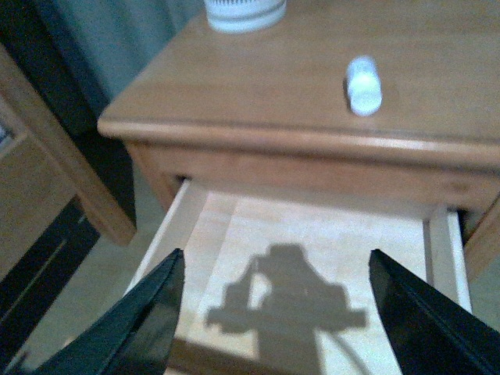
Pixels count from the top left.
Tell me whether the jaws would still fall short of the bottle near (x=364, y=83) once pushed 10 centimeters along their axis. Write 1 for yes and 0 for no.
1
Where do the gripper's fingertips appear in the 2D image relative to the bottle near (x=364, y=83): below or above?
Below
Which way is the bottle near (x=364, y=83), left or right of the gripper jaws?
Right
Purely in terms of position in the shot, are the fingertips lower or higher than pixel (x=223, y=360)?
Higher
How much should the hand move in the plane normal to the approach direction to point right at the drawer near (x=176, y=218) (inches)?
4.4 inches to the left; 7.1 inches down
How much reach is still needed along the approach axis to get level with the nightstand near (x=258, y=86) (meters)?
0.294 meters
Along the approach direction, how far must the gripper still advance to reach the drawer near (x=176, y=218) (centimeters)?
28.2 centimeters
